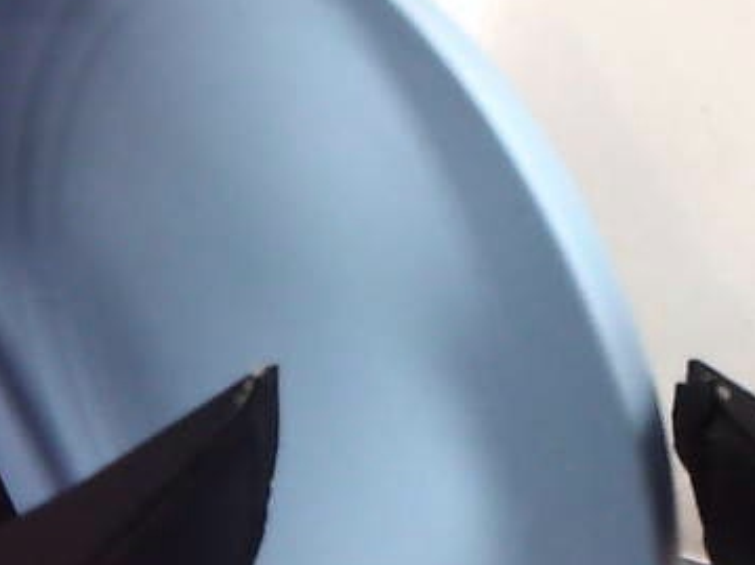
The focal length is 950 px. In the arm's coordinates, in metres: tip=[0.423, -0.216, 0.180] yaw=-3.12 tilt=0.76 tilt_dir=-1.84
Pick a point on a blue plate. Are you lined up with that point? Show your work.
Blue plate: at (215, 154)
Where the gripper would land if it went straight down: (415, 437)
Error right in the image ≈ -0.040 m
Error up in the image ≈ 0.055 m
Image right, in the arm's axes = (cos(yaw), sin(yaw)) = (cos(-3.12), sin(-3.12)) = (-1.000, -0.022)
Image up, in the arm's axes = (-sin(yaw), cos(yaw)) = (0.022, -1.000)
Move = error right × image right + error up × image up = -0.040 × (-1.000, -0.022) + 0.055 × (0.022, -1.000) = (0.041, -0.054) m
Target = tip + move = (0.423, -0.216) + (0.041, -0.054) = (0.464, -0.270) m
Distance to move = √(0.041² + (-0.054)²) = 0.068 m
Lined up (within 0.02 m)? 0.068 ≥ 0.02, so no
